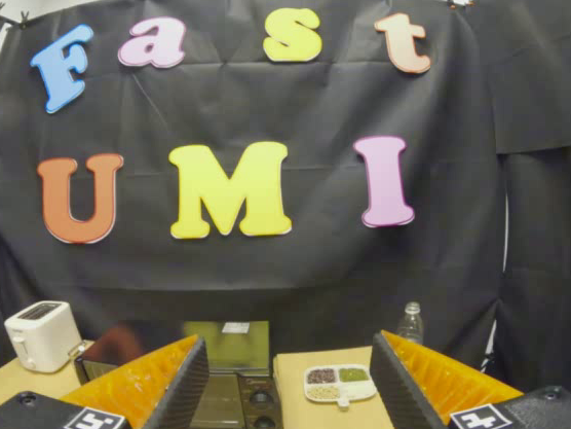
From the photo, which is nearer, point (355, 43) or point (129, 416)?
point (129, 416)

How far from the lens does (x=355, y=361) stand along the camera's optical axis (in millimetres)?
750

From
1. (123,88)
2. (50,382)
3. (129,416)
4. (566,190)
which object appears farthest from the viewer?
(123,88)

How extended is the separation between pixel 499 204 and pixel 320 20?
3.210 feet

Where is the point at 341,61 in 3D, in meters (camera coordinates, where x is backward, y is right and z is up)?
(-0.998, 0.190, 0.587)

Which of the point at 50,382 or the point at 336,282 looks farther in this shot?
the point at 336,282

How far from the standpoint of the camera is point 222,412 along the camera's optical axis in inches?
17.81

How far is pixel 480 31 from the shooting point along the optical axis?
3.249ft

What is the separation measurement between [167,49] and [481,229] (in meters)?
1.26

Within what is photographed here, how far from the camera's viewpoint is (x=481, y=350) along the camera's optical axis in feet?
3.27

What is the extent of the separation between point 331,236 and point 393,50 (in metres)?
0.78

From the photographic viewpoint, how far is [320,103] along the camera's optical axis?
99.2 cm

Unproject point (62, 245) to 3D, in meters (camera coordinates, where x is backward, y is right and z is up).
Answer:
(-0.834, -0.678, -0.108)

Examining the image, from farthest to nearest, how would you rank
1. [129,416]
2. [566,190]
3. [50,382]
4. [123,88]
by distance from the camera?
[123,88] → [566,190] → [50,382] → [129,416]

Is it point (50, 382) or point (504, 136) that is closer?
point (50, 382)

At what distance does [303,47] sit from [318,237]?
714 mm

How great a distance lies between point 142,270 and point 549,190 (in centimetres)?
128.1

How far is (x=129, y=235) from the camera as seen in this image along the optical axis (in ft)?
2.98

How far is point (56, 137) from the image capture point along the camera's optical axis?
834 millimetres

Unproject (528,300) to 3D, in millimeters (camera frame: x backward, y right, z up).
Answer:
(-829, 792, -322)

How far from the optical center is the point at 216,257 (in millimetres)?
942

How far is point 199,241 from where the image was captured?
3.091ft

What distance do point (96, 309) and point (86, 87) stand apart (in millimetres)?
806
